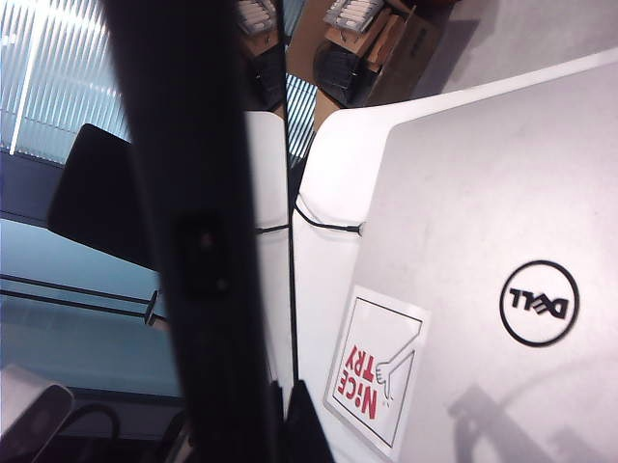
Input: please estimate depth for the spot at [91, 45]
Give it in cm.
Output: 221.9 cm
Input: Camera-to-spot at [405, 248] range? Give it in cm.
Output: 29.6 cm
Input: Camera distance of the spot at [379, 375]? Give it in cm.
Output: 28.7 cm
Input: Estimate depth: the spot at [523, 299]. Give it in cm.
Output: 20.7 cm
Input: What's the distance to the spot at [347, 199] from the camera position? Give it in cm.
Output: 42.5 cm
Input: Can you tell how far the spot at [573, 346] is from the camera? Give it in cm.
Output: 18.1 cm
Input: Estimate depth: the spot at [584, 134]. Give it in cm.
Output: 20.0 cm
Input: How far is it from the spot at [91, 45] over to the spot at [523, 299]? Give it in cm.
Output: 254.2 cm
